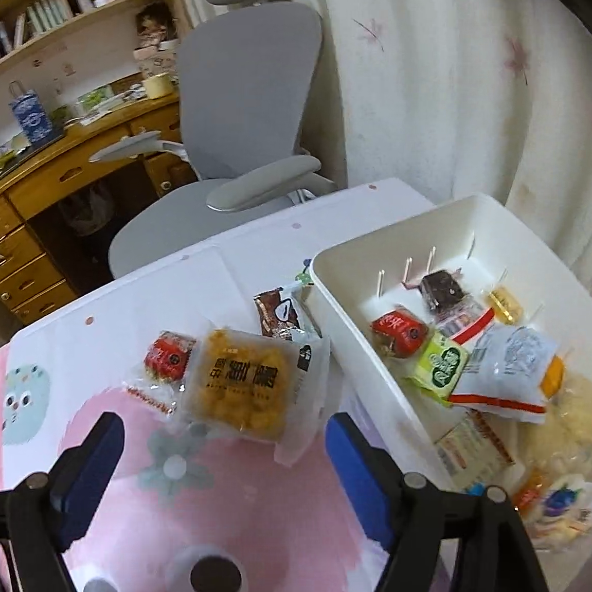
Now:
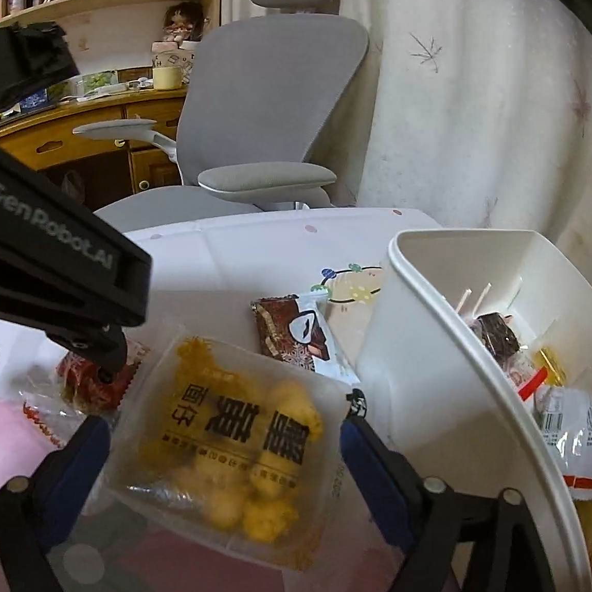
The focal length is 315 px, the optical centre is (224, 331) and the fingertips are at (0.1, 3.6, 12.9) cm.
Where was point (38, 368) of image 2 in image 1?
[132, 365]
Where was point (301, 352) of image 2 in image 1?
[283, 327]
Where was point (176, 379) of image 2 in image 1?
[210, 356]
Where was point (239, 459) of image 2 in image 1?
[243, 390]
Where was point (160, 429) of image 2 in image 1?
[205, 382]
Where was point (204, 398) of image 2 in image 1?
[224, 363]
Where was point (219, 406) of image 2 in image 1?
[231, 365]
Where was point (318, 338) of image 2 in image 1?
[292, 316]
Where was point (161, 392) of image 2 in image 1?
[203, 364]
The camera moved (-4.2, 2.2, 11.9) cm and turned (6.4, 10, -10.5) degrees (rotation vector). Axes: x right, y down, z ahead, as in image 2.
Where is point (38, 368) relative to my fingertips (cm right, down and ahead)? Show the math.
In image 1: (132, 365)
Lens distortion: too large to triangulate
Depth by eye ~ 18.0 cm
Right of the camera ~ -12.2 cm
Down from the camera ~ 2.4 cm
From the fingertips = (right, down, depth) - fingertips = (-12.2, 2.4, 18.0) - (0.1, 3.6, 12.9) = (-12.3, -1.2, 5.1) cm
Would closing now pinch that exact spot? no
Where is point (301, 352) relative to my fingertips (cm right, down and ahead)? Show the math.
In image 1: (283, 327)
Lens distortion: small
Without the rotation = (283, 327) rotated by (-6.4, -10, 10.5) degrees = (224, 368)
Parallax in x = 224 - 301 = -77 px
Pixels from centre = 224 - 224 = 0 px
Depth = (focal length * move right - pixels from centre * move ahead) / parallax = (315 * (-4.2) - 0 * 11.9) / (-77) = (-1323 - 0) / (-77) = -1323 / (-77) = 17.2 cm
Right of the camera = (x - centre x) * depth / focal length = (301 - 224) * 17.2 / 315 = 4.2 cm
Down from the camera = (y - centre y) * depth / focal length = (352 - 331) * 17.2 / 315 = 1.1 cm
From the fingertips = (right, down, depth) - fingertips = (4.2, 1.1, 17.2) - (0.1, 3.6, 12.9) = (4.1, -2.5, 4.3) cm
Would closing now pinch that exact spot? no
